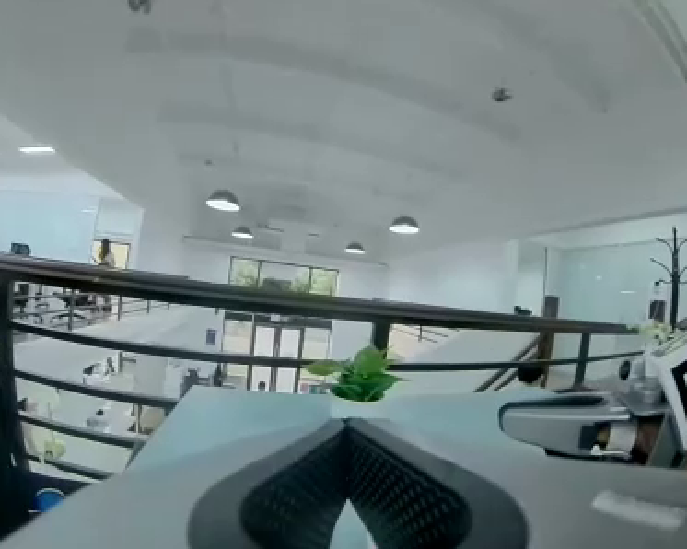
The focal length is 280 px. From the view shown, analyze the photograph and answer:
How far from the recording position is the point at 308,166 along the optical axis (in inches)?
212.27

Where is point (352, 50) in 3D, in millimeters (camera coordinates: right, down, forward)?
(111, -2560, 2717)

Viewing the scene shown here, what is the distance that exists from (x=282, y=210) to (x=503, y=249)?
4.931m

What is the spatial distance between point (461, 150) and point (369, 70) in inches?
82.43

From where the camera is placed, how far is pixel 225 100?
359.8cm

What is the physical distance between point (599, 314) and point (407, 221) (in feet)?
12.759

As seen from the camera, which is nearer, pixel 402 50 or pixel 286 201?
pixel 402 50

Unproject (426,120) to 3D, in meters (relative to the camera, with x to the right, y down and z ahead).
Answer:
(1.216, -2.272, 3.754)

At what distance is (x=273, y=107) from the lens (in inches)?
149.04

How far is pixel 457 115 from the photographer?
349.3 centimetres

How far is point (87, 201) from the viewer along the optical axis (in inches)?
166.83

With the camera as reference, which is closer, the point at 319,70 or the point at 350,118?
the point at 319,70

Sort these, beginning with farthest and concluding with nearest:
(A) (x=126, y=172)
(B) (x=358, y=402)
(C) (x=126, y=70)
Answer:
1. (A) (x=126, y=172)
2. (C) (x=126, y=70)
3. (B) (x=358, y=402)

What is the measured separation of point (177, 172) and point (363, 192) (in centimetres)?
405.2

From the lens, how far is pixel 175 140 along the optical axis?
446.8 cm

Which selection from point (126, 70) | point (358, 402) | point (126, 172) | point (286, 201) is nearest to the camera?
point (358, 402)

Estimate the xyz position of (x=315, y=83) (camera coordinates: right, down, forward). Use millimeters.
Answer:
(-357, -2534, 3302)

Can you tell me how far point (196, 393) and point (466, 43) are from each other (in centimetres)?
366.1

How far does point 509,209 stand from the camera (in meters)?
4.347

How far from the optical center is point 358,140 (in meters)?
4.459

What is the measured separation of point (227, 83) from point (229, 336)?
6471 mm

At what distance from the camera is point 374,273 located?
7083 mm

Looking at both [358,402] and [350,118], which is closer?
[358,402]
